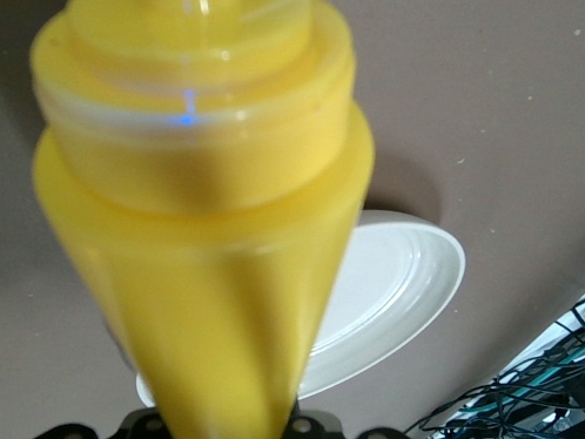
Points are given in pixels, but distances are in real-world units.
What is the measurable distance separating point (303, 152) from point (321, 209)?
0.022 metres

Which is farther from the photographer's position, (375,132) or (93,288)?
(375,132)

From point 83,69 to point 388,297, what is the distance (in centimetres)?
25.9

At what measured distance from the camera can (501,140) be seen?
0.792 ft

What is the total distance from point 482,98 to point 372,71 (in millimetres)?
67

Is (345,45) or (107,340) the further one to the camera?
(107,340)

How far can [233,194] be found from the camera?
0.099 meters

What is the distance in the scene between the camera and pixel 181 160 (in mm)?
91

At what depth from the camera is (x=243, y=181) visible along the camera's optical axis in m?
0.099

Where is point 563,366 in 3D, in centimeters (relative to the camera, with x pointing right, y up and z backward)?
(40.6, -22.2, -69.3)

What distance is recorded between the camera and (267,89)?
0.104 metres

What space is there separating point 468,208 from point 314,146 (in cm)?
19.0

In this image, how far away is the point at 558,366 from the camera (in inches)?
27.43

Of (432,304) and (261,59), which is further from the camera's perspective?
(432,304)

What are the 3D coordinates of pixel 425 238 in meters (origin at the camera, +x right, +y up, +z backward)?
(0.072, -0.011, -0.250)

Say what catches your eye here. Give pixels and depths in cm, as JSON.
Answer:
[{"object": "bottle", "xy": [197, 236], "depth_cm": 9.1}]

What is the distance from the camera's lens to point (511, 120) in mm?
232

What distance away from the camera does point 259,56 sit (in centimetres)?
10.1
